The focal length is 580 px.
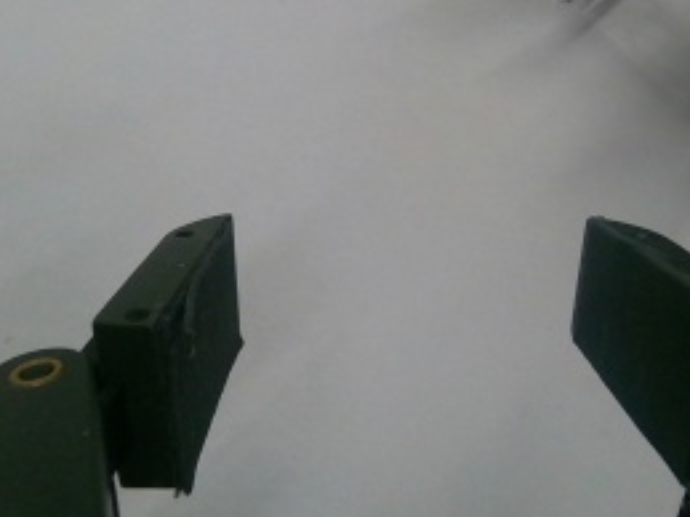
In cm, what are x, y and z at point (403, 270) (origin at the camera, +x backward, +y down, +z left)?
(-20.8, 0.4, -2.1)

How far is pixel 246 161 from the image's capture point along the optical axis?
210 mm

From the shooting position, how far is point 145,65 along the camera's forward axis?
0.715 feet

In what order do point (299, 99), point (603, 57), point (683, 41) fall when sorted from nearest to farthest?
point (299, 99), point (603, 57), point (683, 41)

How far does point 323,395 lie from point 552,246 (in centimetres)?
12.3

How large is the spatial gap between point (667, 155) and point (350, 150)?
7.28 inches

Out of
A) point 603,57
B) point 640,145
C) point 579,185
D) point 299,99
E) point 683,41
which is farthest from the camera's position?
point 683,41

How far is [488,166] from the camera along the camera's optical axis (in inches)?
9.93

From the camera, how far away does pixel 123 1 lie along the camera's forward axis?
9.11 inches

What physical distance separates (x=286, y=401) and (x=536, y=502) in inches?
3.32

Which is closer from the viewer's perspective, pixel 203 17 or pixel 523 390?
pixel 523 390

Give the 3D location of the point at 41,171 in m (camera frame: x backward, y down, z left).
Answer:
(-0.182, -0.027, 0.096)

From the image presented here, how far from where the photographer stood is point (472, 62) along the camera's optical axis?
0.948ft

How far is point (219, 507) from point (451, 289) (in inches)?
4.26

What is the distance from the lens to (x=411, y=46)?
0.912 ft

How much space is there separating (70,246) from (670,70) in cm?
35.3

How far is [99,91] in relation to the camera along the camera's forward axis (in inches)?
8.05

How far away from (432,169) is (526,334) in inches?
3.03

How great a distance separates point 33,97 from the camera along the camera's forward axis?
0.195 m

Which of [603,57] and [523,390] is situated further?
[603,57]

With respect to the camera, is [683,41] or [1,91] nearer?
[1,91]

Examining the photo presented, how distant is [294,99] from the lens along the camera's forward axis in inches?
9.21

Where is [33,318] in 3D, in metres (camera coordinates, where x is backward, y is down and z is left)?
(-0.158, 0.016, 0.085)
